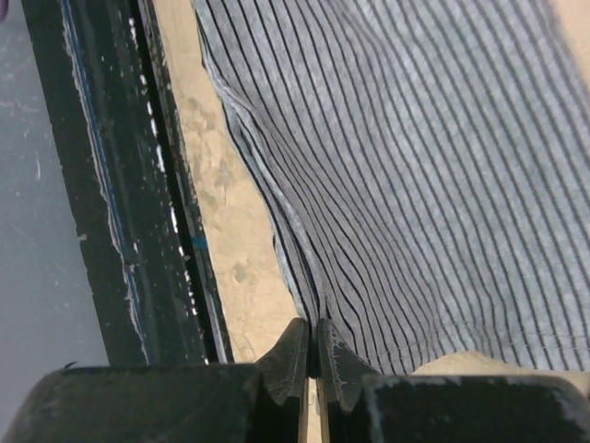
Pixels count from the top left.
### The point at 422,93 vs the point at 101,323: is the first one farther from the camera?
no

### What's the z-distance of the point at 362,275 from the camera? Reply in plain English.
The distance from the camera to the point at 362,275 is 0.158 meters.

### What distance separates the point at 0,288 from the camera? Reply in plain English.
The distance between the lens and the point at 0,288 is 0.429 meters.

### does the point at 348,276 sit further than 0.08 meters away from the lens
yes

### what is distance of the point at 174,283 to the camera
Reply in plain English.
The distance from the camera to the point at 174,283 is 0.312 meters.

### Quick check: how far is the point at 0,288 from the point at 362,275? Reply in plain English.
Going straight from the point at 0,288 to the point at 362,275 covers 0.431 meters.

